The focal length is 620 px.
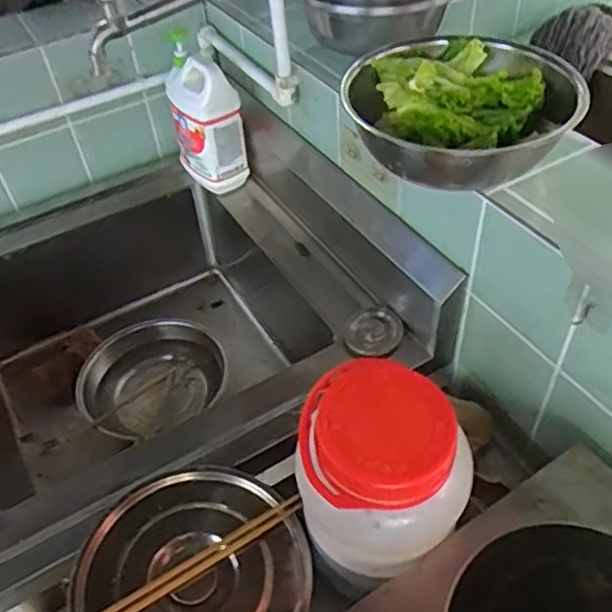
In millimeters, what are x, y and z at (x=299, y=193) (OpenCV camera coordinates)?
(-11, -190, 1054)

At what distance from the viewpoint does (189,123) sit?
2.994 feet

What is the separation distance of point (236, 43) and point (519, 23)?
74.3 centimetres

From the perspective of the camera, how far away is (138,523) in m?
0.710

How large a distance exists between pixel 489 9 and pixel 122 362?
3.318 feet

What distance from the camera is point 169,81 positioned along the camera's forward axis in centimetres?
88.9

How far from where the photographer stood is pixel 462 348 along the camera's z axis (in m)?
0.834

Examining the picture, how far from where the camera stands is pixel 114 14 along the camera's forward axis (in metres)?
0.579

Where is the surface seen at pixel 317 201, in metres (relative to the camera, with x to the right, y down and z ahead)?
(0.018, -0.169, 1.009)

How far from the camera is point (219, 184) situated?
1021mm

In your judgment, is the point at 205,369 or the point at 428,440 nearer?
the point at 428,440

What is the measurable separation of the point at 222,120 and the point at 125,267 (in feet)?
1.620

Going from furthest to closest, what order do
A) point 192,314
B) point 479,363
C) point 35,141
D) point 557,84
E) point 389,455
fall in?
point 192,314, point 35,141, point 479,363, point 557,84, point 389,455

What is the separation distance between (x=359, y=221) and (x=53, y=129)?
1.528 ft

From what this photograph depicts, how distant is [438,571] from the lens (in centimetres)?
59.1

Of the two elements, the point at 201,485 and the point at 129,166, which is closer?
the point at 201,485

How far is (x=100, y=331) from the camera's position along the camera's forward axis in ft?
3.921

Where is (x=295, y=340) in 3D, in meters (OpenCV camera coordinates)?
(-0.023, 0.075, 1.350)

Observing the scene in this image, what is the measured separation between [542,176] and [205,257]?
0.697 meters

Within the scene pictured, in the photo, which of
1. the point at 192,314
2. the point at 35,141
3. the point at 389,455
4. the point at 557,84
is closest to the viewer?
the point at 389,455

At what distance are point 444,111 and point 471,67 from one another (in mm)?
108

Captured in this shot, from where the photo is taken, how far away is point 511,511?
0.626m

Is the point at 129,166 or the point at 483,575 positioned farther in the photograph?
the point at 129,166
